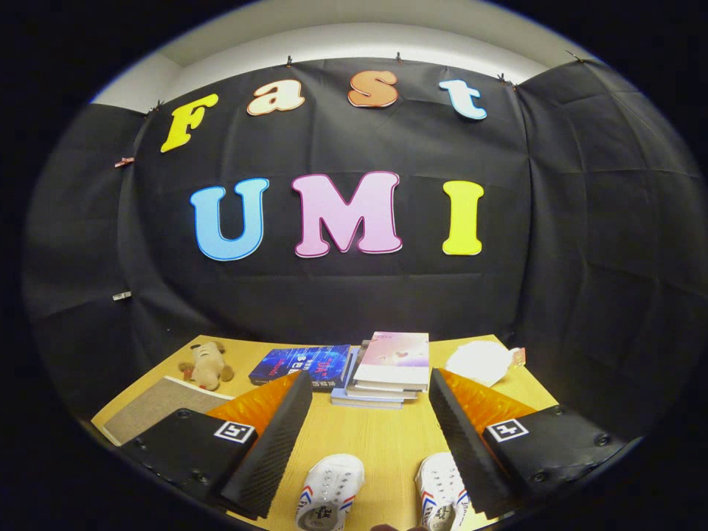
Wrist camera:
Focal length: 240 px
Input: What's the depth of the spot at pixel (526, 168) in this frame? (in m) Leave out the unit.
Output: 0.763
Input: How far does the camera sit from the spot at pixel (220, 299)? (in m) Leave out the unit.
Output: 0.869
Input: Could you work out the distance between the spot at pixel (245, 406) and the spot at pixel (248, 359)? (in m) Leave out the unit.
Output: 0.723
